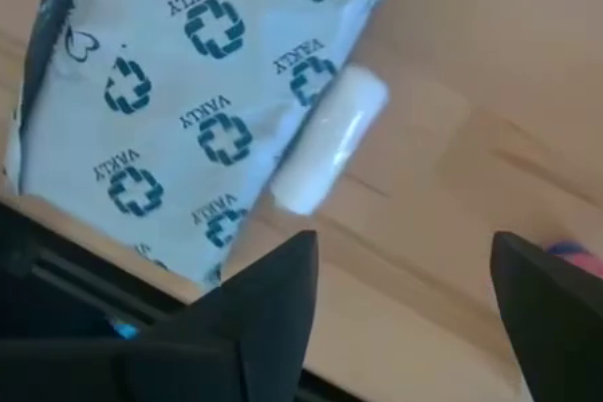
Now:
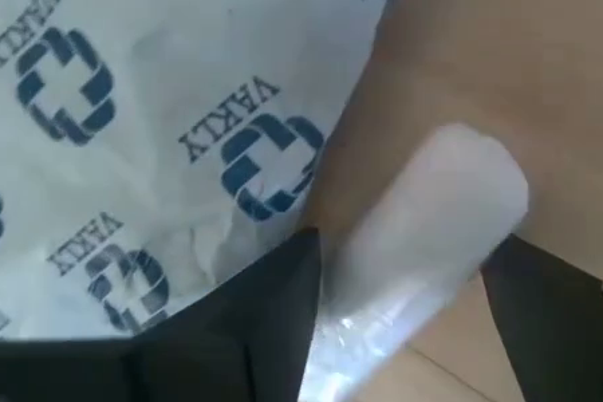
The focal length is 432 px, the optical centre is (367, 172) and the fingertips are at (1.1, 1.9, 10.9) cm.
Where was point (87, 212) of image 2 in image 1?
[211, 94]
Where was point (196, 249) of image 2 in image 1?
[272, 119]
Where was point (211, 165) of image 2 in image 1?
[286, 76]
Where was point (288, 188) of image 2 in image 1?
[318, 91]
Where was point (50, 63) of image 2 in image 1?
[209, 16]
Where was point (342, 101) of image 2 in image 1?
[342, 55]
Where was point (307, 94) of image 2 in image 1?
[334, 50]
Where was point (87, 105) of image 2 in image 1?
[227, 39]
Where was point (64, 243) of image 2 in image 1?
[191, 110]
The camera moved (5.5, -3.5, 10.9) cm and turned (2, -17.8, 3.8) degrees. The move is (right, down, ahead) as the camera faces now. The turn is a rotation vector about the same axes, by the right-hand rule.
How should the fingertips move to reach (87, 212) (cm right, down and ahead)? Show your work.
Same point in image 1: (211, 94)
Lens distortion: small
Without the rotation = (211, 94) rotated by (-2, 17.8, -3.8) degrees = (348, 119)
Disparity in x = 348 − 87 = 261 px
Pixels from centre = 348 − 367 = -19 px
Depth = (focal length × move right − pixels from centre × move ahead) / disparity = (432 × 5.5 − (-19) × 10.9) / 261 = (2376 − (-207.1)) / 261 = 2583.1 / 261 = 9.9 cm
Right of the camera = (x − centre x) × depth / focal length = (87 − 367) × 9.9 / 432 = -6.4 cm
Down from the camera = (y − centre y) × depth / focal length = (212 − 172) × 9.9 / 432 = 0.9 cm
From the fingertips = (right, down, depth) − fingertips = (-6.4, 0.9, 9.9) − (1.1, 1.9, 10.9) = (-7.5, -1.0, -1.0) cm
Between the fingers? no
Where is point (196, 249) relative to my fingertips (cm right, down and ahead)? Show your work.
Same point in image 1: (272, 119)
Lens distortion: small
Without the rotation = (272, 119) rotated by (-2, 17.8, -3.8) degrees = (405, 137)
Disparity in x = 405 − 196 = 209 px
Pixels from centre = 405 − 367 = 38 px
Depth = (focal length × move right − pixels from centre × move ahead) / disparity = (432 × 5.5 − 38 × 10.9) / 209 = (2376 − 414.2) / 209 = 1961.8 / 209 = 9.4 cm
Right of the camera = (x − centre x) × depth / focal length = (196 − 367) × 9.4 / 432 = -3.7 cm
Down from the camera = (y − centre y) × depth / focal length = (249 − 172) × 9.4 / 432 = 1.7 cm
From the fingertips = (right, down, depth) − fingertips = (-3.7, 1.7, 9.4) − (1.1, 1.9, 10.9) = (-4.8, -0.2, -1.5) cm
Between the fingers? maybe
